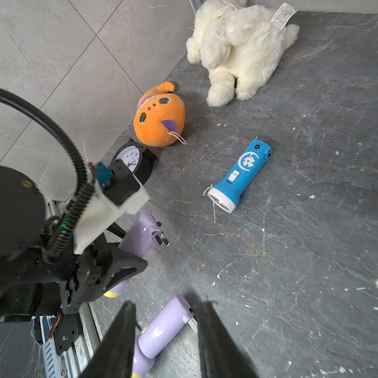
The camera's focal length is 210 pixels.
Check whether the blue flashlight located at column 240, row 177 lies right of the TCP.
yes
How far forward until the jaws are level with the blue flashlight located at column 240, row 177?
9.4 in
